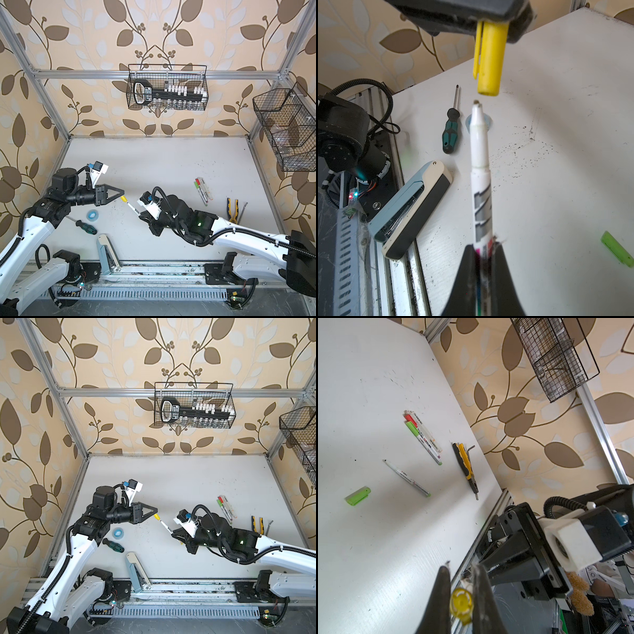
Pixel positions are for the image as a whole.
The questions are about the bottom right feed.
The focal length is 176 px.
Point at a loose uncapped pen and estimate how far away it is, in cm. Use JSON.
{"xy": [407, 478], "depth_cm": 40.5}
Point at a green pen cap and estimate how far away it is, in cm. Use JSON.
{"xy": [358, 496], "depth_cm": 30.4}
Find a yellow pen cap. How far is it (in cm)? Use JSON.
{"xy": [461, 604], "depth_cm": 9.1}
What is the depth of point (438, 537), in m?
0.419
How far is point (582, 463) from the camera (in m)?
0.678
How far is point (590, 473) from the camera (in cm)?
67.6
